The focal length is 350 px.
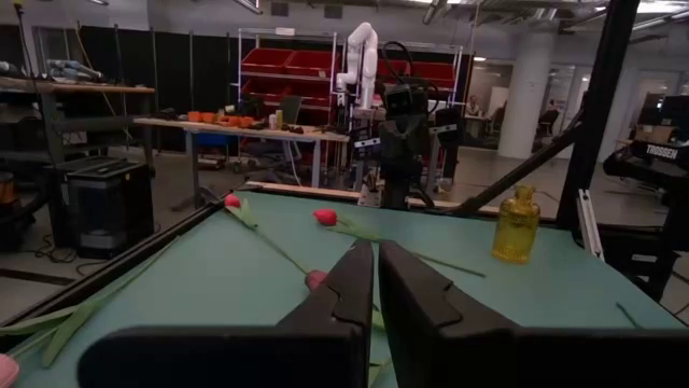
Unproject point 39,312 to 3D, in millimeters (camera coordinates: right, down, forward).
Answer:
(-315, 117, 353)

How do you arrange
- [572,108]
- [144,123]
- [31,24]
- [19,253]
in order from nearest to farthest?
[19,253] < [144,123] < [31,24] < [572,108]

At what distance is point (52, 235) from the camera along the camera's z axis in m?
2.43

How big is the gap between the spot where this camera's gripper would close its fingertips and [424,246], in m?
0.52

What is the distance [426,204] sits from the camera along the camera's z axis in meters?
0.80

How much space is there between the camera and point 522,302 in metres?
0.47

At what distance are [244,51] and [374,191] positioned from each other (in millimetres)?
4381

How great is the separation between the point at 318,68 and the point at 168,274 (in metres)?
4.01

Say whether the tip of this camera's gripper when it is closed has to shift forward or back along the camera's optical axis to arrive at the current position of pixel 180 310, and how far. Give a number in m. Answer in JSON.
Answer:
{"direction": "forward", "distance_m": 0.287}

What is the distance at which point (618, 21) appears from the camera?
614mm

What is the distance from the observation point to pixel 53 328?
13.51 inches

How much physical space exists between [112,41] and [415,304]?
19.371 ft

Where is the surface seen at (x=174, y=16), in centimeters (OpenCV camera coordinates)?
(-240.3, -252.1, 482.6)

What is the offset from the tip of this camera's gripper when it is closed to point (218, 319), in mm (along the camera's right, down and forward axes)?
(-154, 117, 277)

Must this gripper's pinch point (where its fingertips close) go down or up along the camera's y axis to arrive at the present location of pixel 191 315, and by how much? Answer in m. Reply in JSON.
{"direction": "down", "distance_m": 0.114}

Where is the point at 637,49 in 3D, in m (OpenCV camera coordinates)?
(4.075, -2.073, 4.830)

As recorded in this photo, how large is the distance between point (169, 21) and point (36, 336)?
18.499 ft

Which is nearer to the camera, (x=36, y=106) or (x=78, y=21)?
(x=36, y=106)

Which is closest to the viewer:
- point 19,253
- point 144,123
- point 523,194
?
point 523,194

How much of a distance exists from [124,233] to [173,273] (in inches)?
86.43

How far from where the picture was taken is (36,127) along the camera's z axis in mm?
3139

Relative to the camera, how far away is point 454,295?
2.75 inches

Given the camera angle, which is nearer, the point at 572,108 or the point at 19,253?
the point at 19,253

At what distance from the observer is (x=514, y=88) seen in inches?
204.71

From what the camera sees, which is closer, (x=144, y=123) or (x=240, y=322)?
(x=240, y=322)

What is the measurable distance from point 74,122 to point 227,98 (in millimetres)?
1816

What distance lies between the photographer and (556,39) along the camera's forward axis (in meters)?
5.05
